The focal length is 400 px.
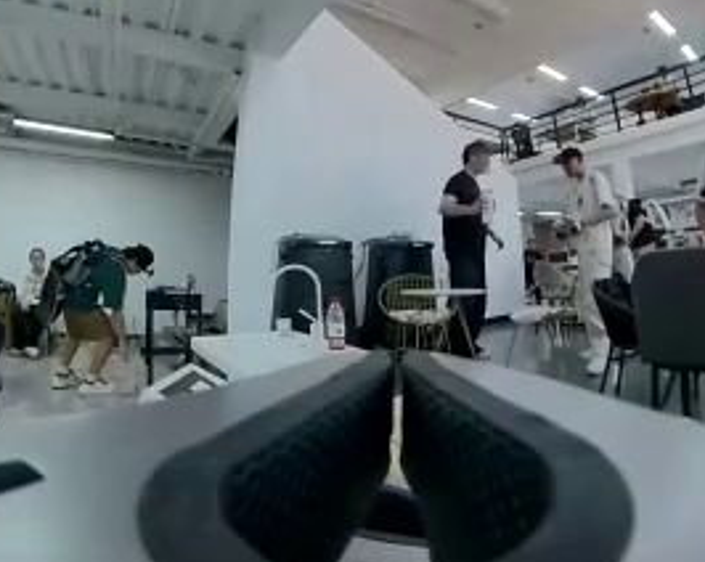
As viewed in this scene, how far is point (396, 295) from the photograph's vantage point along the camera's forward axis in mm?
3089

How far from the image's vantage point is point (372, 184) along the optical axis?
3.895 meters

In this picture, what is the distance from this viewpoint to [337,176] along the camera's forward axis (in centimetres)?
358.4

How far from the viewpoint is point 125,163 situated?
4.771 meters

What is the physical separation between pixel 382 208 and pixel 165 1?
2698 millimetres

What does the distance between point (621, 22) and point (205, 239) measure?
24.691 feet

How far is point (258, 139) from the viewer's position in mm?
2870

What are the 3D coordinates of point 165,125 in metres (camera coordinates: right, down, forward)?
(-2.235, -1.691, 4.243)

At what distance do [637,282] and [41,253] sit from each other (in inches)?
216.34

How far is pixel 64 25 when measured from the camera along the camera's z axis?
2.354 m

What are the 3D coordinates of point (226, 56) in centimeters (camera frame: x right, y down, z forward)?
(-109.9, -178.9, 289.9)

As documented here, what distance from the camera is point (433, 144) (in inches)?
181.12

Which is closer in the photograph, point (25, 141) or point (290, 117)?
point (290, 117)

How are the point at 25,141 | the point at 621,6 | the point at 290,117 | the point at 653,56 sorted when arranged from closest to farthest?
the point at 290,117 < the point at 25,141 < the point at 621,6 < the point at 653,56

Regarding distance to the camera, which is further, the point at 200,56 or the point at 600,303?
the point at 200,56

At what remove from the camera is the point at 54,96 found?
143.40 inches

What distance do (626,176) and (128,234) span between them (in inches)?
294.39

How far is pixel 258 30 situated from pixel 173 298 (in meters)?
2.474

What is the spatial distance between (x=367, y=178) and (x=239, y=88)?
4.889ft

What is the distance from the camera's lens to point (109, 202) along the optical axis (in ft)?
15.573

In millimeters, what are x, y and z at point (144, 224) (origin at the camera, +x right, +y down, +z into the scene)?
(-2706, -621, 4952)

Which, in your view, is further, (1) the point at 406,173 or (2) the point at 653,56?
(2) the point at 653,56

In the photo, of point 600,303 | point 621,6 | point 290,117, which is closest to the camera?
point 600,303
